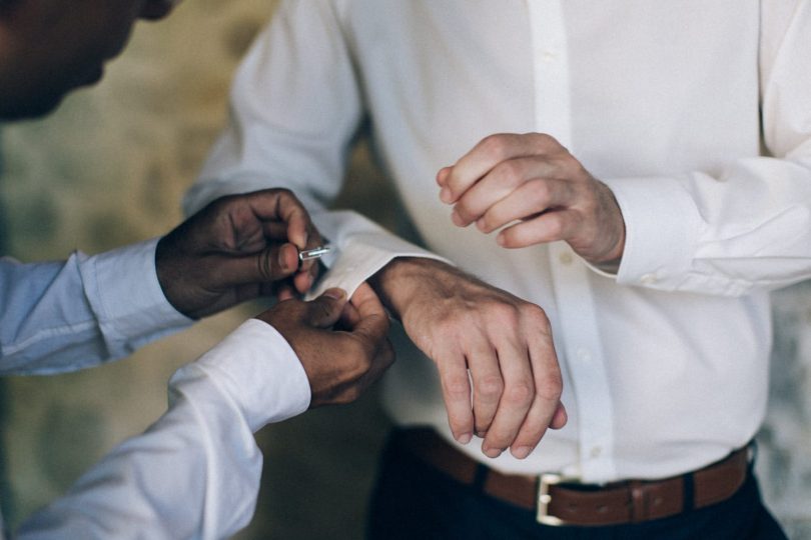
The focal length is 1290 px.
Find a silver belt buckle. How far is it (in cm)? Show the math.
Position in the image: (548, 497)
Edge pixels: (545, 524), (553, 473)
Apparent span = √((553 - 545)² + (524 - 473)²) = 52 px
Real span ≈ 4.4 cm
Depth = focal length · real span / apparent span = 1290 · 4.4 / 52 = 109.2 cm
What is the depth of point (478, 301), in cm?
94.9
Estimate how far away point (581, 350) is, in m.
1.077
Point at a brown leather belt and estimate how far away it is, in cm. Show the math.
Position in the image: (581, 495)
Edge pixels: (400, 447), (728, 498)
Apparent span = √((728 - 400)² + (498 - 447)²) = 332 px
Real span ≈ 28.4 cm
Depth = focal length · real span / apparent span = 1290 · 28.4 / 332 = 110.3 cm
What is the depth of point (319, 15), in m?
1.220
